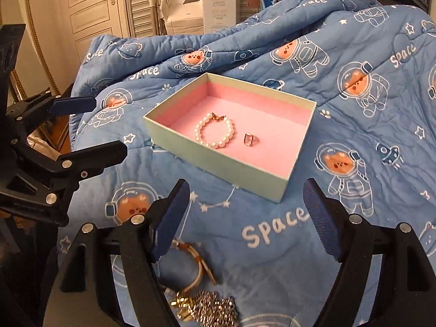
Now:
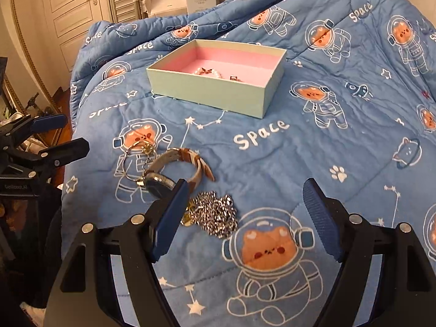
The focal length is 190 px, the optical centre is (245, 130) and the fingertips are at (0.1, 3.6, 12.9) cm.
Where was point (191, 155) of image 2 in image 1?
[192, 254]
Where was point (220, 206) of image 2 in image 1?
[220, 310]
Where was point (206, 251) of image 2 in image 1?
out of view
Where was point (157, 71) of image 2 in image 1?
[155, 124]
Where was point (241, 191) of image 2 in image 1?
[245, 296]
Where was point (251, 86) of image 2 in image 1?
[270, 174]
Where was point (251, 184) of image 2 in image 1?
[256, 289]
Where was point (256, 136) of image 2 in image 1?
[269, 230]
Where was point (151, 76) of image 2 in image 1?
[150, 126]
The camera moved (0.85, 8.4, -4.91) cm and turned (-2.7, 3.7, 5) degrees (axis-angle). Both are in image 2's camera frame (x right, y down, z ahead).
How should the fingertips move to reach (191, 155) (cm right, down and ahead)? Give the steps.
Match in image 1: (192, 254)
Lens distortion: too large to triangulate
Estimated depth ≈ 19.7 cm
Right of the camera ≈ -5.8 cm
Down from the camera ≈ 2.7 cm
From the fingertips = (right, down, depth) − fingertips = (-5.8, 2.7, 19.7) − (0.1, 3.6, 12.9) = (-5.9, -0.9, 6.8) cm
Would the fingertips close on that exact spot? no
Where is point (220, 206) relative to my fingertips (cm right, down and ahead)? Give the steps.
Match in image 1: (220, 310)
Lens distortion: too large to triangulate
Estimated depth ≈ 16.6 cm
Right of the camera ≈ -2.3 cm
Down from the camera ≈ 7.1 cm
From the fingertips = (right, down, depth) − fingertips = (-2.3, 7.1, 16.6) − (0.1, 3.6, 12.9) = (-2.4, 3.5, 3.7) cm
Would the fingertips close on that exact spot? no
